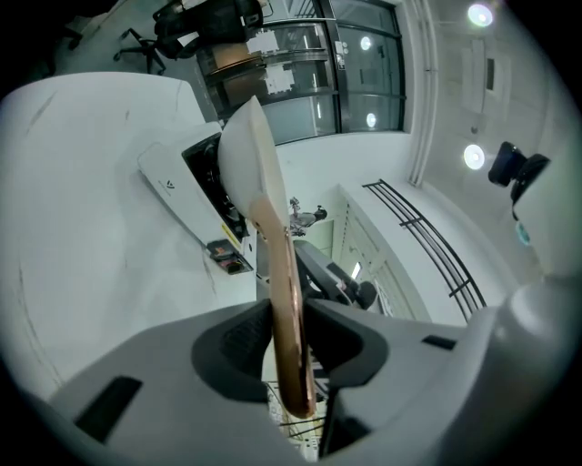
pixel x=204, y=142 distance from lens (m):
0.21
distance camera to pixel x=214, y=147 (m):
0.25
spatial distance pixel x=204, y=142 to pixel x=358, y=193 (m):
3.21
